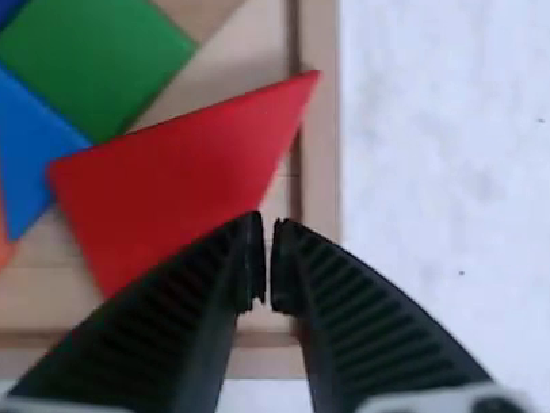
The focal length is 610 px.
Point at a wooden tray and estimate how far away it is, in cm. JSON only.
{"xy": [281, 33], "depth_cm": 15.1}
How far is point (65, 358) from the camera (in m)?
0.087
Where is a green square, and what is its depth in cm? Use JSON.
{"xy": [91, 46], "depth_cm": 14.8}
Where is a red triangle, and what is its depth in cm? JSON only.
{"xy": [140, 195], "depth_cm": 15.4}
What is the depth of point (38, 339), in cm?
16.6
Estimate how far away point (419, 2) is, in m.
0.153
